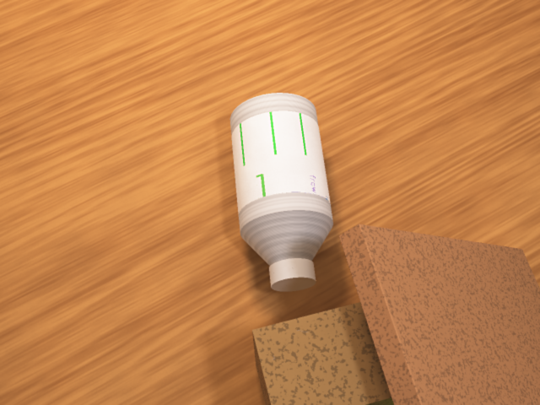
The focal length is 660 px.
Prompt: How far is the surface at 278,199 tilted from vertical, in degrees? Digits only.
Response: 80

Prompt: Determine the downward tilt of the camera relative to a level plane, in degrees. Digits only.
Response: 66

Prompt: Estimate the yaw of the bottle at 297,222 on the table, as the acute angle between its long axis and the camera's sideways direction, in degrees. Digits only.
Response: 84

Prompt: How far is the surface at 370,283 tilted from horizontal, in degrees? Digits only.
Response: 47

